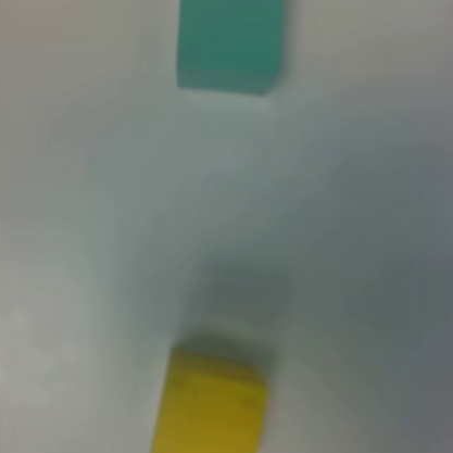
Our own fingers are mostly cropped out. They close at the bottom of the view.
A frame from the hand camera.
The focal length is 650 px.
1. How far sideways must you move the gripper to be aligned with the teal-green cube seen at x=230, y=38 (cm)?
0.8 centimeters to the right
2. Teleop check: in the wrist view, should I jog up or down to line up with the teal-green cube seen at x=230, y=38, and how far?
A: 5.8 centimeters up
B: 5.8 centimeters down
A
3. how far is the yellow cube seen at x=214, y=399 away from the gripper tips
A: 19.0 centimeters
B: 28.8 centimeters
C: 12.6 centimeters
C
